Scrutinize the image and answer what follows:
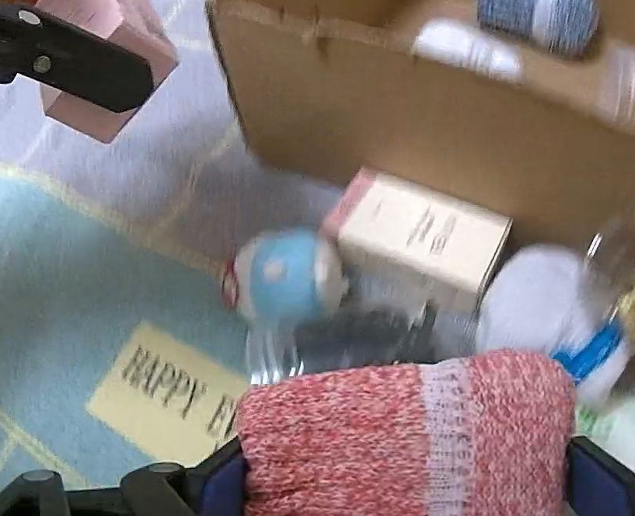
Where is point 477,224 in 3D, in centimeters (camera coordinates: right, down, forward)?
(7.1, -1.5, 25.1)

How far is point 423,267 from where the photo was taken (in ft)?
0.797

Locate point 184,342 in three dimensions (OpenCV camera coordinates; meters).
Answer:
(-0.064, 0.039, 0.269)

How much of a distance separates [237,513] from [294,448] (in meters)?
0.019

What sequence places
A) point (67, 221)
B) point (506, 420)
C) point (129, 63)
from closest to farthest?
point (506, 420) → point (129, 63) → point (67, 221)

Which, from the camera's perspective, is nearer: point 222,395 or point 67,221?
point 222,395

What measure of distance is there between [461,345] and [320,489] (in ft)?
0.357

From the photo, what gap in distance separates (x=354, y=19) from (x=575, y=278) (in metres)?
0.236

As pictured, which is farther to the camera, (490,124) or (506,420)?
(490,124)

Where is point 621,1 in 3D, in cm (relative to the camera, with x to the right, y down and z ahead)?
(19.7, -18.2, 32.7)

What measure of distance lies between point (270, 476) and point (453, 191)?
0.175m

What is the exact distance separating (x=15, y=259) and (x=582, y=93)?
1.190 feet

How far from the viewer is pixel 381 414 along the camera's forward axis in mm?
114

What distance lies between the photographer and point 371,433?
0.113 m

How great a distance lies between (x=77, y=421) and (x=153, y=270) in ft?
0.287

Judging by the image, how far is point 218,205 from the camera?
1.027 feet

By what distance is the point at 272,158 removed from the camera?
1.041ft

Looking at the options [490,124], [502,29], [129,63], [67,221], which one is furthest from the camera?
[502,29]

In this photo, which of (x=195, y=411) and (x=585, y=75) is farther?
(x=585, y=75)

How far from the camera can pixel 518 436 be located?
0.109 m

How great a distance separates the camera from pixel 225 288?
0.247 meters

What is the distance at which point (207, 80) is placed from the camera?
14.89 inches

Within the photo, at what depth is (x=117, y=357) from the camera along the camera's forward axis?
0.271 meters
